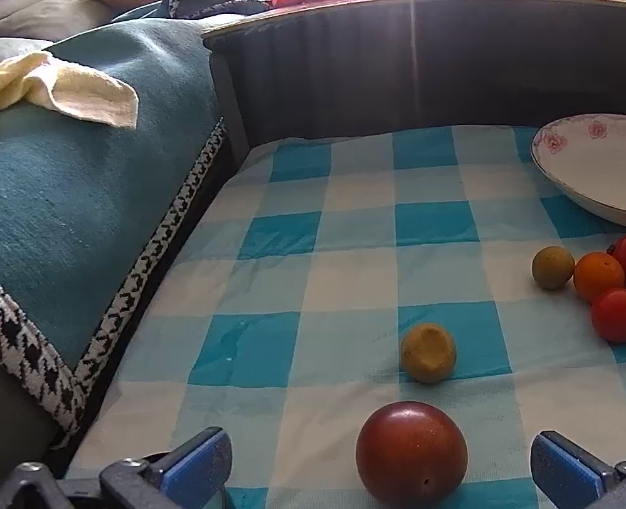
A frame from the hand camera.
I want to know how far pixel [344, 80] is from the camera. about 41.6cm
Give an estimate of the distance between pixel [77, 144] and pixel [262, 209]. about 16.3cm
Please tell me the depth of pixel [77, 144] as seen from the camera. about 25.9cm
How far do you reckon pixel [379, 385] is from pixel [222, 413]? about 7.8cm
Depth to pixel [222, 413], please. about 21.7cm
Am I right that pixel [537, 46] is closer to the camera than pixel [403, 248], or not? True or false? false
